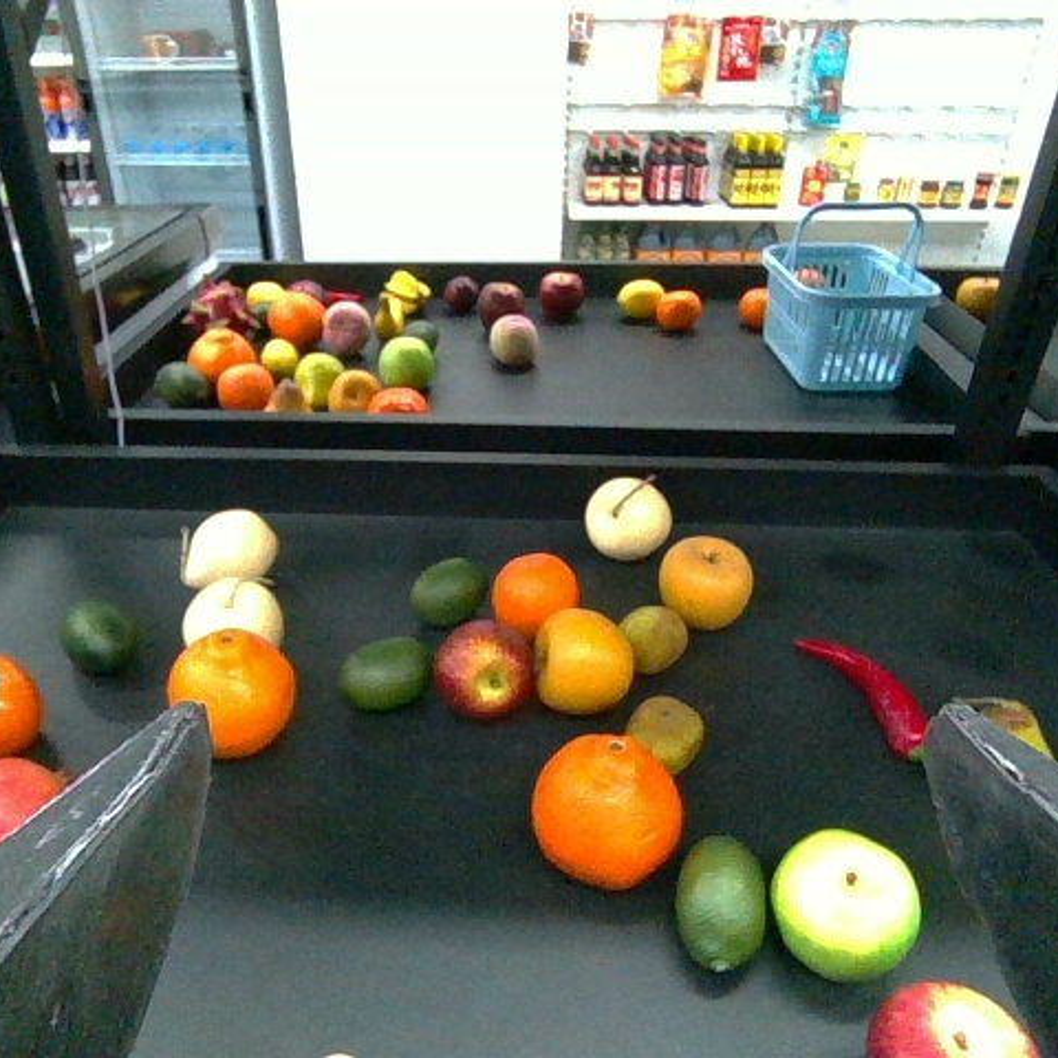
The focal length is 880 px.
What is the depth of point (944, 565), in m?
0.901
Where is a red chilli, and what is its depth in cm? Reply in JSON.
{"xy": [869, 691], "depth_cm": 71.5}
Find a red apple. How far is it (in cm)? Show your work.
Pixel: (483, 668)
Edge pixels: (483, 620), (483, 719)
Size in the image = 719 − 620 = 99 px
Real size ≈ 7.8 cm
Depth = focal length × real size ÷ size in the image = 880 × 7.8 ÷ 99 = 69.3 cm
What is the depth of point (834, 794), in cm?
64.0
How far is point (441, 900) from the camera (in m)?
0.568
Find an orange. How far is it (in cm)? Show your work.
Pixel: (609, 807)
Edge pixels: (552, 757), (662, 867)
Size in the image = √((662 − 552)² + (867 − 757)²) = 156 px
Real size ≈ 9.8 cm
Depth = focal length × real size ÷ size in the image = 880 × 9.8 ÷ 156 = 55.3 cm
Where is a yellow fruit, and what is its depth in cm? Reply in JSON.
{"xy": [638, 298], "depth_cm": 158.2}
